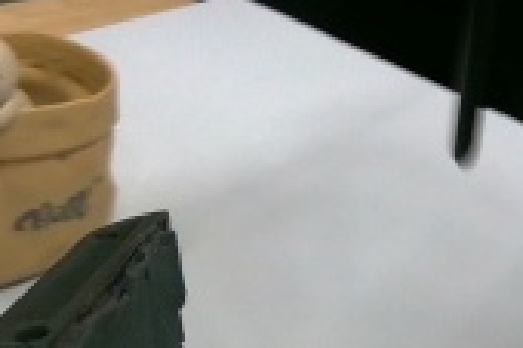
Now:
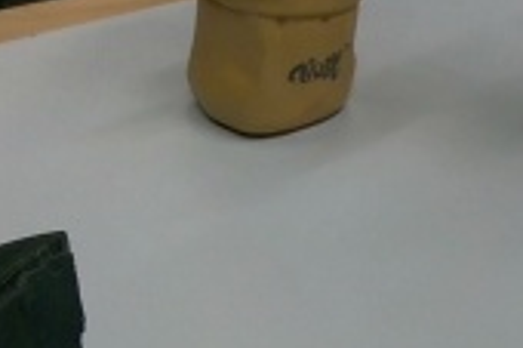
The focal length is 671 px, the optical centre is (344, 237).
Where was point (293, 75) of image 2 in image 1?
[22, 223]
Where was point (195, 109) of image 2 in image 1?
out of view
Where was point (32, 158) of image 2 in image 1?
out of view
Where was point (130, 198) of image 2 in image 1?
out of view
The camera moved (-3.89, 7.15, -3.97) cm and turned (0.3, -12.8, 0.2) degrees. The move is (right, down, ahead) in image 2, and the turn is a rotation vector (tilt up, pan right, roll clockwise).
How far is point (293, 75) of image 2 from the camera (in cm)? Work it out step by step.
In image 1: (22, 223)
Lens distortion: small
Without the rotation = (22, 223) rotated by (-0.3, 12.8, -0.2) degrees = (191, 228)
Shift in y = 228 - 75 = 153 px
Pixels from centre = 228 - 237 = -9 px
Depth = (focal length · move down - pixels from centre · move ahead) / shift = (671 · 7.15 - (-9) · (-3.97)) / 153 = (4797.65 - 35.73) / 153 = 4761.92 / 153 = 31.1 cm
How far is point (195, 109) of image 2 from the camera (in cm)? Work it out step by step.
In image 1: out of view, so can't triangulate
Depth ≈ 34.1 cm
